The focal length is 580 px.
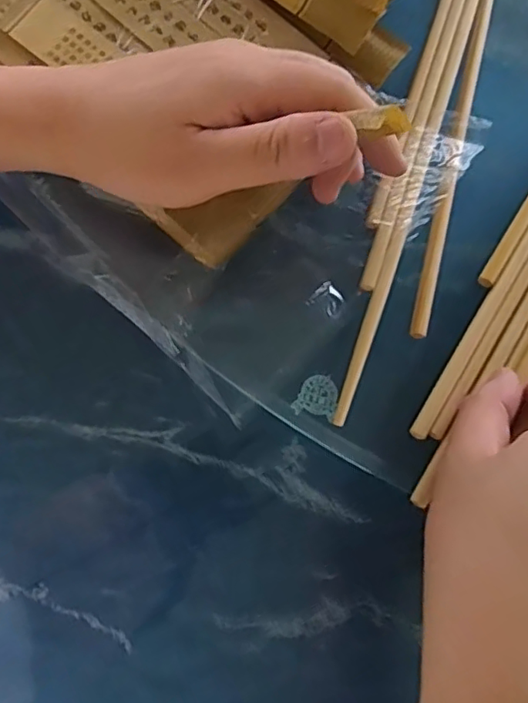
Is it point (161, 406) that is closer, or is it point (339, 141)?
point (339, 141)

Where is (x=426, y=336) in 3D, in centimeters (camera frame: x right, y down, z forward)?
(7.7, -0.8, 28.9)

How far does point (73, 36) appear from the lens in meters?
0.28

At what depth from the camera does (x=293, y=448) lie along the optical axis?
0.32m

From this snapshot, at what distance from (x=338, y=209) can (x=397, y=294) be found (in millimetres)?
63

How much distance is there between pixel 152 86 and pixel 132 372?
0.510 feet

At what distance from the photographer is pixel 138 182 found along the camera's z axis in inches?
9.06

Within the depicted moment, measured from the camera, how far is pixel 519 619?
19.5 centimetres

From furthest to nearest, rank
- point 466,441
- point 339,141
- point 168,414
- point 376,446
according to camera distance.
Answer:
point 168,414 → point 376,446 → point 466,441 → point 339,141

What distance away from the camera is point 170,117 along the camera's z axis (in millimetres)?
214

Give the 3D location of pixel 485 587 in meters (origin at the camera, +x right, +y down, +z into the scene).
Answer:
(0.072, 0.077, 0.205)

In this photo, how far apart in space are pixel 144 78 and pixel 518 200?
0.20 m

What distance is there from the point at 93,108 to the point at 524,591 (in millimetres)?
230

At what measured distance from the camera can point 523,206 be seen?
0.31 meters

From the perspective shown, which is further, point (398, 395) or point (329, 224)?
point (329, 224)

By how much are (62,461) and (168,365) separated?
0.07 metres

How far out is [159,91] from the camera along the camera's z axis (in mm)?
214

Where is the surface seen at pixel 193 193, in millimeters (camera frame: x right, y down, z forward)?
(-29, -64, 229)

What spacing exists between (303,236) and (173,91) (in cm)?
13.3

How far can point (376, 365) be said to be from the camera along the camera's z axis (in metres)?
0.29

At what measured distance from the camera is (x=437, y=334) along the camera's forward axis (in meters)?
0.29

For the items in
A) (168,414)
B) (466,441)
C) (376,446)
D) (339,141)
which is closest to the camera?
(339,141)

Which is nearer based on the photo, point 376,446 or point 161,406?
point 376,446
